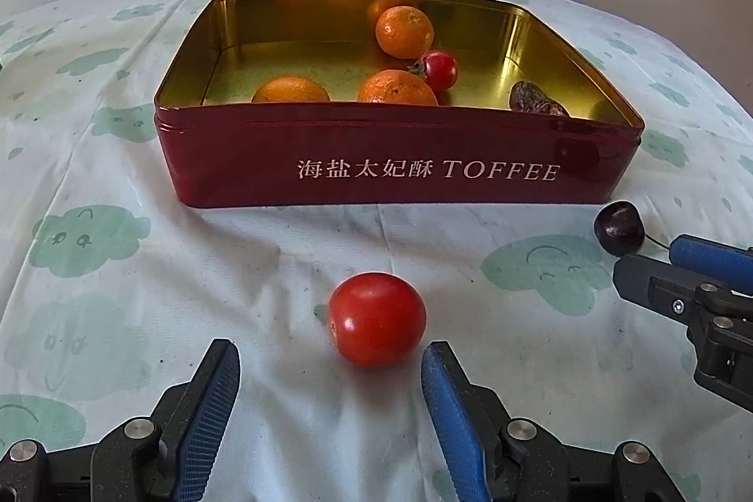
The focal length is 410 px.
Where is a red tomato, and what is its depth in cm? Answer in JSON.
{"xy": [376, 318], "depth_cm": 12.1}
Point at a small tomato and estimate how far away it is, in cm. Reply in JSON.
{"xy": [438, 70], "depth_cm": 23.6}
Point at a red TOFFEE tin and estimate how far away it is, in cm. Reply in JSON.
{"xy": [393, 162], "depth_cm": 16.7}
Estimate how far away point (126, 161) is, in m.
0.200
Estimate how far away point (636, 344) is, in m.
0.138
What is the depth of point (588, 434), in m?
0.115
